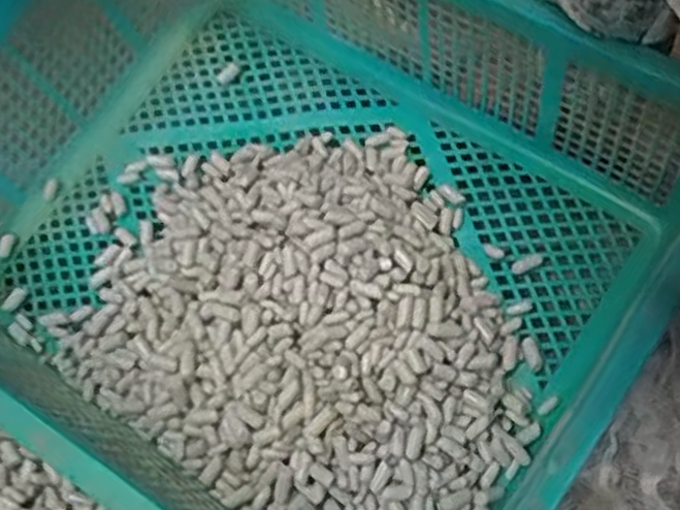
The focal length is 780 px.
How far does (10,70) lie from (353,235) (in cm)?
27.2

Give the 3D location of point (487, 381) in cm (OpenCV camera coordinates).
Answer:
(9.7, 8.3, 49.5)

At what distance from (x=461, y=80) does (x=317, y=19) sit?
13.5 centimetres

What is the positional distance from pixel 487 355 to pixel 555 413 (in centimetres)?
5.8

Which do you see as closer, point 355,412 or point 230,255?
point 355,412

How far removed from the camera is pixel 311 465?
48.1 centimetres

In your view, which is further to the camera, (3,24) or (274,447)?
(3,24)

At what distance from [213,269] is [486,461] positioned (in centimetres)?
22.5

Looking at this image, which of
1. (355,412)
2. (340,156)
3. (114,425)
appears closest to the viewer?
(355,412)

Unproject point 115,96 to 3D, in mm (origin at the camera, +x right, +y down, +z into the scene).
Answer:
(-172, -119, 660)

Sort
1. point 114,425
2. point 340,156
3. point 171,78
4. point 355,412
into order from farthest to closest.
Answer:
point 171,78 > point 340,156 > point 114,425 > point 355,412

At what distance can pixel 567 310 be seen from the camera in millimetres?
518

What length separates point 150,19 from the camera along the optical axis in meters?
0.657

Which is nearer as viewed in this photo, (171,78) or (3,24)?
(3,24)

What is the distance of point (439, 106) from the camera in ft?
1.980

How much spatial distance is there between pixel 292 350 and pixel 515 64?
0.775ft

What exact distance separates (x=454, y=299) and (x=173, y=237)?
8.14 inches

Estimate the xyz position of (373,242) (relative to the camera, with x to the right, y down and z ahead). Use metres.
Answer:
(0.023, -0.006, 0.517)

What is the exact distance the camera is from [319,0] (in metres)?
0.617

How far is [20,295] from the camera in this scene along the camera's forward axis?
23.97 inches

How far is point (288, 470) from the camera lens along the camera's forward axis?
0.488 m

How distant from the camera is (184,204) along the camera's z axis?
599 millimetres

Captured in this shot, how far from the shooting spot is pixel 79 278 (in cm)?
60.8
